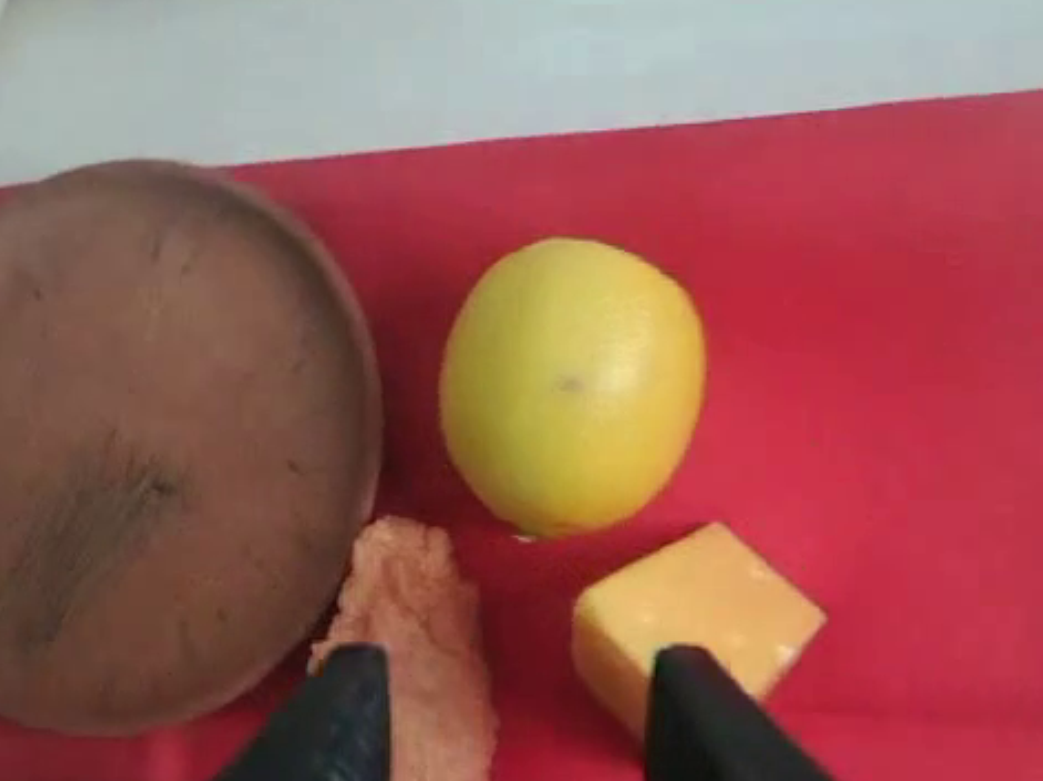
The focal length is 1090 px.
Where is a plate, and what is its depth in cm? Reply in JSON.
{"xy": [109, 443], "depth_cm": 28.9}
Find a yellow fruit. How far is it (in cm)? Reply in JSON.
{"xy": [576, 386], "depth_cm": 21.1}
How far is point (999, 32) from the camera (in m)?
0.26
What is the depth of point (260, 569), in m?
0.27
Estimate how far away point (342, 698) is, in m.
0.10
